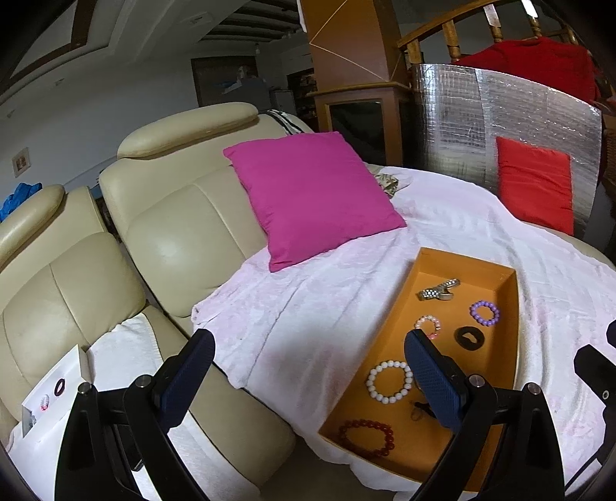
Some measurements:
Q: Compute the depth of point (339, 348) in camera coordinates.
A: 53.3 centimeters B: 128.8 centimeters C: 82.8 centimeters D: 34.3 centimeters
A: D: 34.3 centimeters
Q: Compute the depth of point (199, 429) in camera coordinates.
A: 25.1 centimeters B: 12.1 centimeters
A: A: 25.1 centimeters
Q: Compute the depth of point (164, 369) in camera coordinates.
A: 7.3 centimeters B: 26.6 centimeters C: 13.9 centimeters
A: A: 7.3 centimeters
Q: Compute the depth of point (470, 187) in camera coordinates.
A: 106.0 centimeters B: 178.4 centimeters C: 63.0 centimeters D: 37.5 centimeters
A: C: 63.0 centimeters
